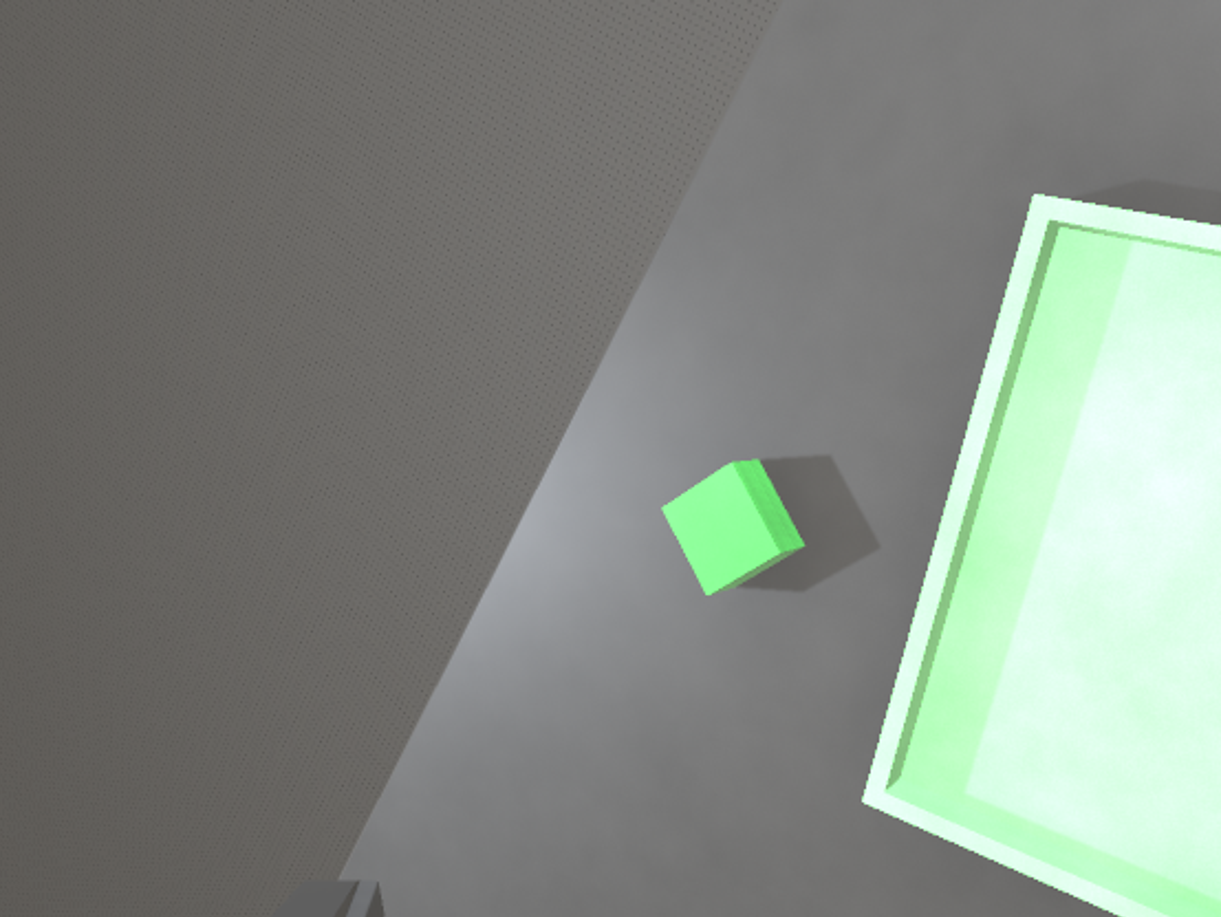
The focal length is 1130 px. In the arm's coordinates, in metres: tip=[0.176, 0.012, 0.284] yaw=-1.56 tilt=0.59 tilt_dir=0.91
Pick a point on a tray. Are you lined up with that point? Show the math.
Tray: at (1160, 567)
Spot straight below the gripper: (1144, 570)
Offset right in the picture ≈ 0.005 m
Offset up in the picture ≈ 0.002 m
Picture right, in the arm's axes = (cos(yaw), sin(yaw)) = (cos(-1.56), sin(-1.56)) = (0.011, -1.000)
Picture up, in the arm's axes = (-sin(yaw), cos(yaw)) = (1.000, 0.011)
Move = offset right * picture right + offset up * picture up = 0.005 * (0.011, -1.000) + 0.002 * (1.000, 0.011) = (0.002, -0.005) m
New position = tip + move = (0.176, 0.012) + (0.002, -0.005) = (0.178, 0.007) m
Length of the move = sqrt(0.002^2 + (-0.005)^2) = 0.005 m
Lined up (within 0.02 m)? 0.005 < 0.02, so yes
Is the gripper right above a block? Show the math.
Block: at (732, 525)
Spot straight below the gripper: (1144, 570)
Offset right in the picture ≈ -0.144 m
Offset up in the picture ≈ 0.011 m
Picture right, in the arm's axes = (cos(yaw), sin(yaw)) = (cos(-1.56), sin(-1.56)) = (0.011, -1.000)
Picture up, in the arm's axes = (-sin(yaw), cos(yaw)) = (1.000, 0.011)
Move = offset right * picture right + offset up * picture up = -0.144 * (0.011, -1.000) + 0.011 * (1.000, 0.011) = (0.009, 0.144) m
New position = tip + move = (0.176, 0.012) + (0.009, 0.144) = (0.185, 0.156) m
Length of the move = sqrt(0.009^2 + 0.144^2) = 0.144 m
Lined up (within 0.02 m)? 0.144 >= 0.02, so no
